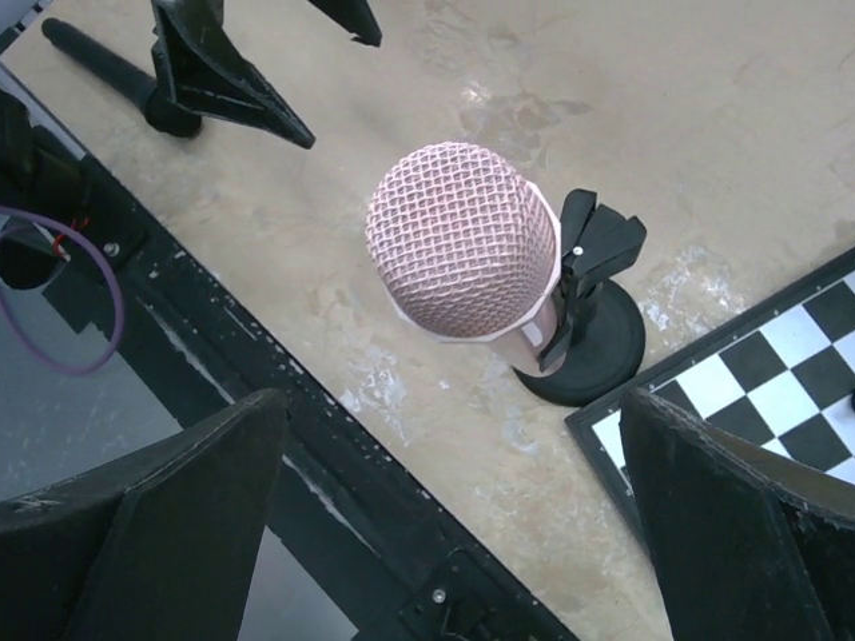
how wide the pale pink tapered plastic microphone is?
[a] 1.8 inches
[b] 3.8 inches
[a] 1.8 inches
